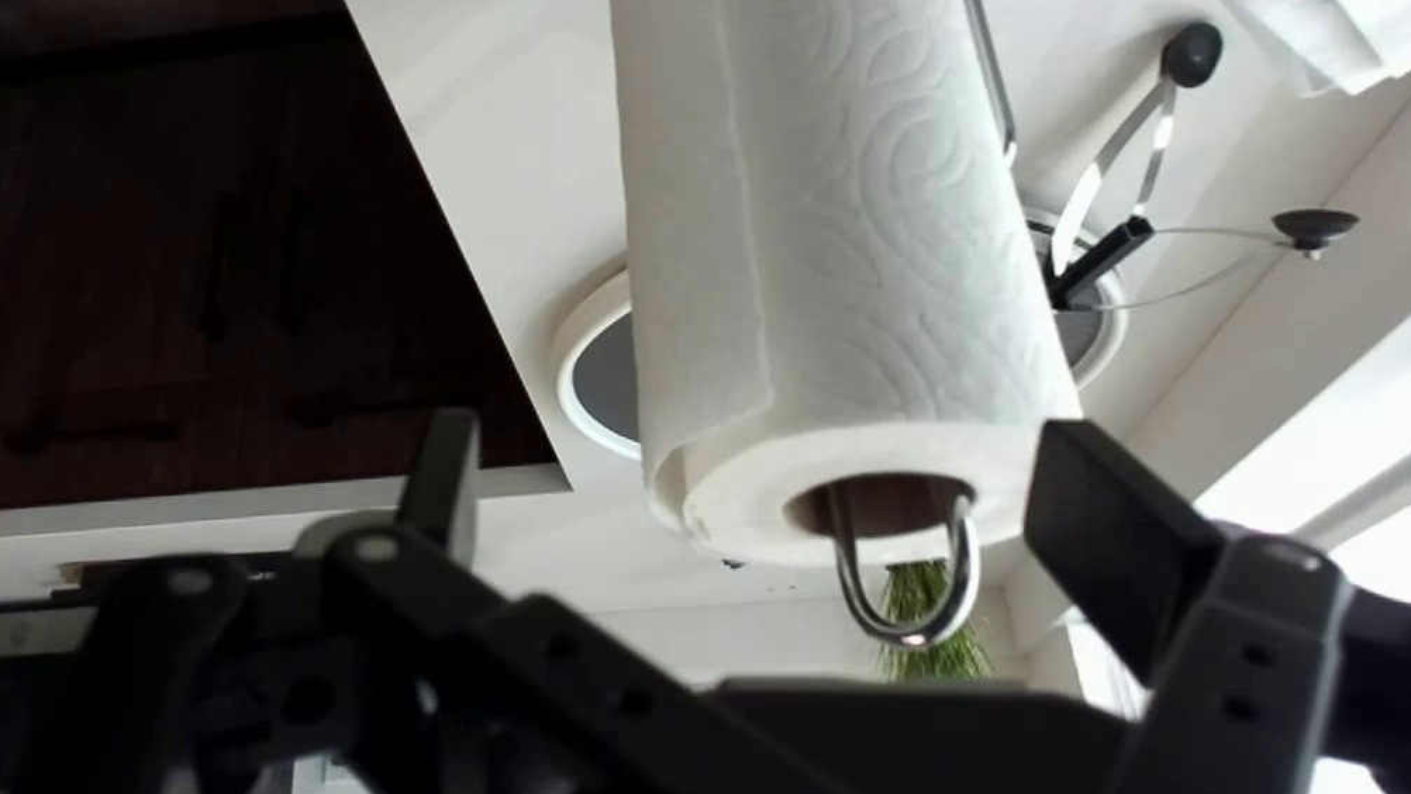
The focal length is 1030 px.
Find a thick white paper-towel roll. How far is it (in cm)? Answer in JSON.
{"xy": [848, 154], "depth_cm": 22.4}
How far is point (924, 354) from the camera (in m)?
0.202
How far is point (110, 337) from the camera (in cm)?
144.9
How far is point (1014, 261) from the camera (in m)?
0.221
